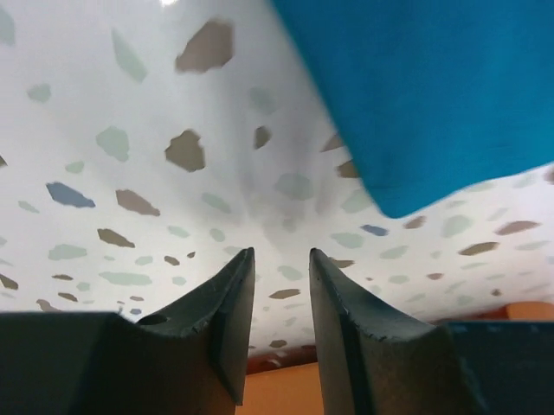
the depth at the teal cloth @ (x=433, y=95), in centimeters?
Somewhere near 11.4 cm.
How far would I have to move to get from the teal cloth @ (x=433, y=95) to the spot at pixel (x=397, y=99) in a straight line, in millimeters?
That's roughly 12 mm.
